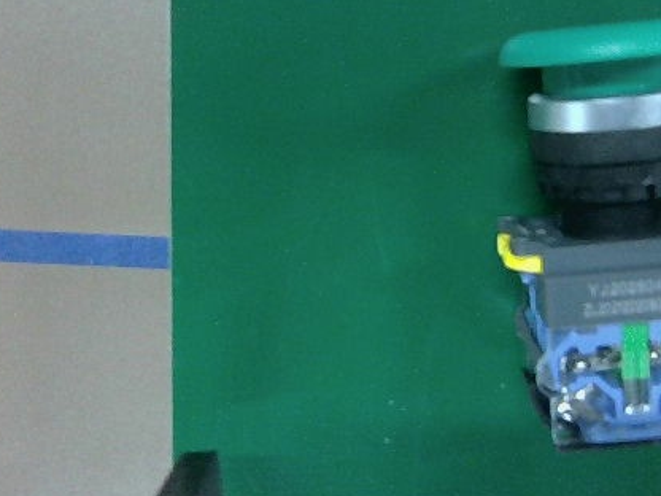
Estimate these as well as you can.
**Question:** depth from camera for the spot at 390,388
(A) 7.8 cm
(B) 16.5 cm
(C) 3.7 cm
**Answer:** (B)

**Question:** What's the additional depth of the spot at 64,406 compared with the spot at 429,412?
(A) 7.7 cm
(B) 27.3 cm
(C) 14.5 cm
**Answer:** (A)

**Question:** So how far away from us is the spot at 523,366 in this picture?
(A) 25.2 cm
(B) 60.8 cm
(C) 16.2 cm
(D) 39.1 cm
**Answer:** (C)

**Question:** What distance separates the spot at 404,404 from the spot at 377,161?
(A) 5.4 cm
(B) 3.1 cm
**Answer:** (A)

